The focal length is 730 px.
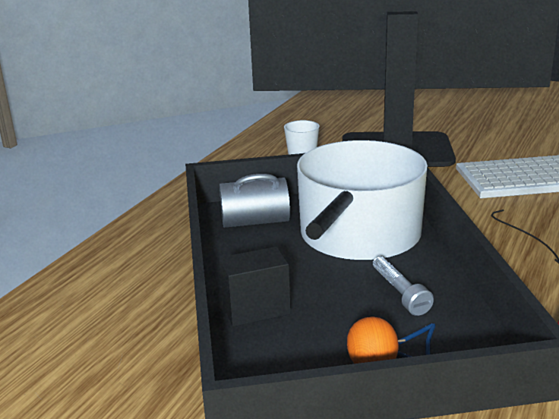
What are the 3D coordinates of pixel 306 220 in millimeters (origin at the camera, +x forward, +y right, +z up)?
(1133, 42, -17)

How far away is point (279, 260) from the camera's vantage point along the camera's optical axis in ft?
3.128

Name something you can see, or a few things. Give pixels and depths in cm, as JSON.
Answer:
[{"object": "mug", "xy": [254, 200], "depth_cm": 117.0}, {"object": "keyboard", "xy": [523, 175], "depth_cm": 131.4}, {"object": "bolt", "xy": [411, 294], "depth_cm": 95.3}]

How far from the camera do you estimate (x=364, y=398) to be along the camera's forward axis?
776 millimetres

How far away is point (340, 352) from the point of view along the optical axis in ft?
2.964

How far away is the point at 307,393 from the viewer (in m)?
0.762

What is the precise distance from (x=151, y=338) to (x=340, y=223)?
324 millimetres

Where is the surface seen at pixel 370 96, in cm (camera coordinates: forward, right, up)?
(180.7, 22.4, 28.0)

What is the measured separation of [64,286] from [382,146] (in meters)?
0.551

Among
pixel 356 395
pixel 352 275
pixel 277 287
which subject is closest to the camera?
pixel 356 395

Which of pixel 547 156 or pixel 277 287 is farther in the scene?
pixel 547 156

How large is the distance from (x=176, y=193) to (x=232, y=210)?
0.684 ft

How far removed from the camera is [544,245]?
112.3cm

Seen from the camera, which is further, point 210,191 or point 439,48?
point 439,48

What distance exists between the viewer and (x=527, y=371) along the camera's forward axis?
792 mm

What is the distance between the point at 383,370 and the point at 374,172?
0.533 m

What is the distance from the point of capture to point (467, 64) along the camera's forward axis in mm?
1391

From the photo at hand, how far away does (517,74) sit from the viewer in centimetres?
139.3
